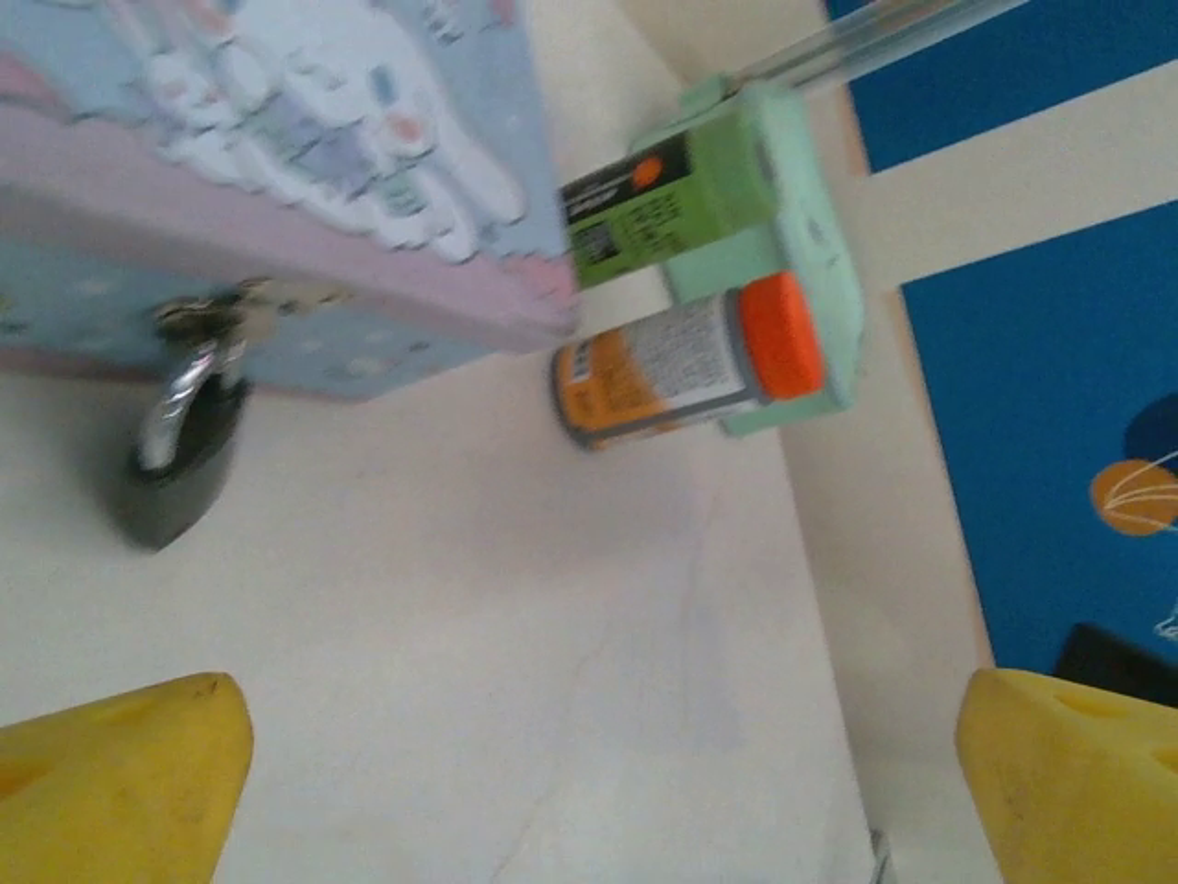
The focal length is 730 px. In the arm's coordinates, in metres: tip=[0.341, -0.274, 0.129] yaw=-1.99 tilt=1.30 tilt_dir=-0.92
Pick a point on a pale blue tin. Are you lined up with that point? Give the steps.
Pale blue tin: pixel (278, 166)
Spot straight below the gripper: (118, 760)
Offset right in the image ≈ -0.046 m, after correcting for the viewing angle (in raw pixels, the point is right of the landing spot)
Offset up in the image ≈ 0.078 m
Image right, in the arm's axes = (cos(yaw), sin(yaw)) = (cos(-1.99), sin(-1.99)) = (-0.407, -0.913)
Image up, in the arm's axes = (-sin(yaw), cos(yaw)) = (0.913, -0.407)
Move = offset right · image right + offset up · image up = -0.046 · (-0.407, -0.913) + 0.078 · (0.913, -0.407) = (0.090, 0.010) m
New position = tip + move = (0.341, -0.274) + (0.090, 0.010) = (0.431, -0.264) m
Length of the move = √(0.090² + 0.010²) = 0.091 m
Lined up (within 0.02 m)? 0.091 ≥ 0.02, so no
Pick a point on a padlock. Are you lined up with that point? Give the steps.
Padlock: pixel (181, 470)
Spot straight below the gripper: (118, 760)
Offset right in the image ≈ -0.021 m, after correcting for the viewing angle (in raw pixels, the point is right of the landing spot)
Offset up in the image ≈ 0.047 m
Image right, in the arm's axes = (cos(yaw), sin(yaw)) = (cos(-1.99), sin(-1.99)) = (-0.407, -0.913)
Image up, in the arm's axes = (-sin(yaw), cos(yaw)) = (0.913, -0.407)
Move = offset right · image right + offset up · image up = -0.021 · (-0.407, -0.913) + 0.047 · (0.913, -0.407) = (0.051, 0.000) m
New position = tip + move = (0.341, -0.274) + (0.051, 0.000) = (0.392, -0.274) m
Length of the move = √(0.051² + 0.000²) = 0.051 m
Lined up (within 0.02 m)? 0.051 ≥ 0.02, so no
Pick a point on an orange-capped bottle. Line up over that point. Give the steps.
Orange-capped bottle: pixel (672, 360)
Spot straight below the gripper: (118, 760)
Offset right in the image ≈ 0.135 m
Offset up in the image ≈ 0.161 m
Image right, in the arm's axes = (cos(yaw), sin(yaw)) = (cos(-1.99), sin(-1.99)) = (-0.407, -0.913)
Image up, in the arm's axes = (-sin(yaw), cos(yaw)) = (0.913, -0.407)
Move = offset right · image right + offset up · image up = 0.135 · (-0.407, -0.913) + 0.161 · (0.913, -0.407) = (0.092, -0.189) m
New position = tip + move = (0.341, -0.274) + (0.092, -0.189) = (0.433, -0.463) m
Length of the move = √(0.092² + (-0.189)²) = 0.210 m
Already lined up (within 0.02 m)? 0.210 ≥ 0.02, so no
